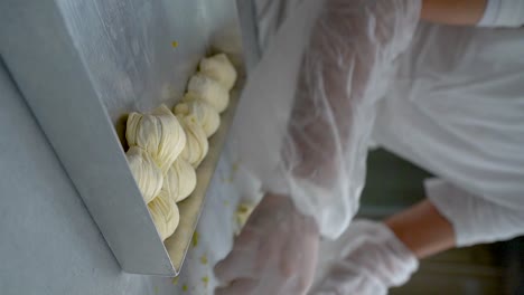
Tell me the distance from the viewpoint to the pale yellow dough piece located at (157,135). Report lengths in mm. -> ~651 millimeters.
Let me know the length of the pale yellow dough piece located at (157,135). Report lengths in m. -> ~0.060 meters.
